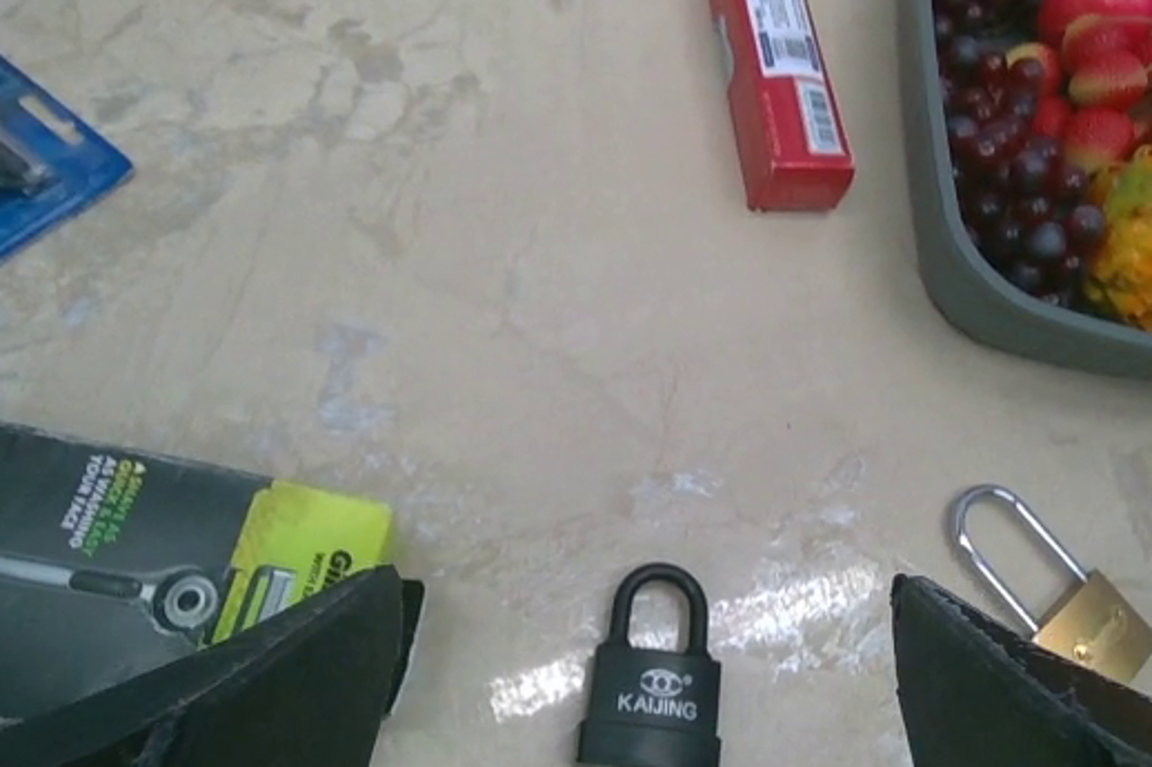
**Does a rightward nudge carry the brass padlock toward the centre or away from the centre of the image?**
away from the centre

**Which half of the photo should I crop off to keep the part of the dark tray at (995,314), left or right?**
left

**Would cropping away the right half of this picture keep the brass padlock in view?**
no

